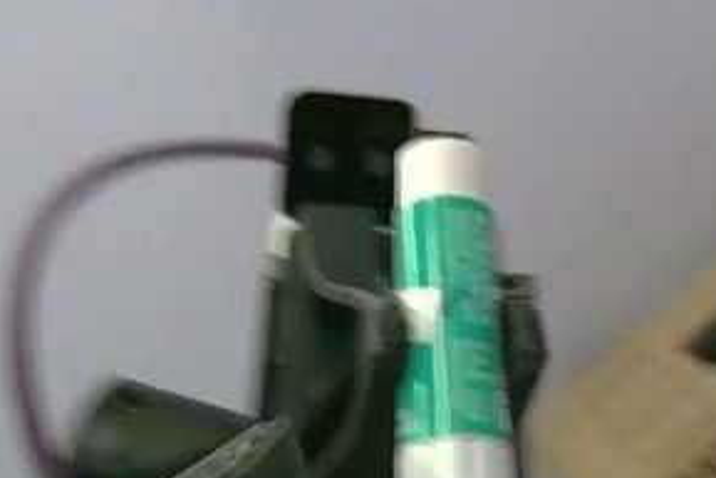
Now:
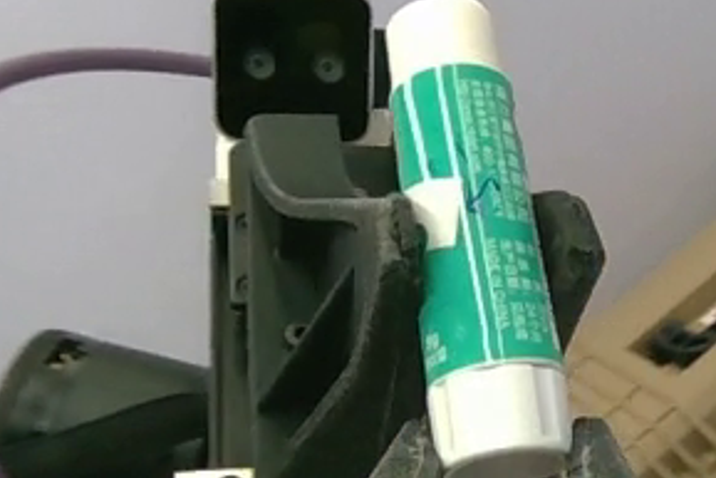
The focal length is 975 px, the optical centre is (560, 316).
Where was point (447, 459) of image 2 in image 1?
moved
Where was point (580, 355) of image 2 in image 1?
[636, 352]
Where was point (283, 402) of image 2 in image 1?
moved
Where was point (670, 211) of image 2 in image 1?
out of view
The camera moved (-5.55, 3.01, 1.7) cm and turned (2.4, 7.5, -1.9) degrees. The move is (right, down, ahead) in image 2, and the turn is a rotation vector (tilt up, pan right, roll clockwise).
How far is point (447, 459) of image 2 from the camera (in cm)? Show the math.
Match in image 1: it moved, so can't triangulate
Depth ≈ 12.7 cm
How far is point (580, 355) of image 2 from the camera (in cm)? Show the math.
Match in image 1: (636, 352)
Lens distortion: small
Corrected for the turn = (636, 352) rotated by (-2.4, -7.5, 1.9) degrees = (506, 393)
Shift in x = 506 - 580 = -74 px
Pixels from centre = 506 - 560 = -54 px
Depth = (focal length · move right - pixels from centre · move ahead) / shift = (975 · (-5.55) - (-54) · 1.7) / (-74) = (-5411.25 - (-91.8)) / (-74) = -5319.45 / (-74) = 71.9 cm
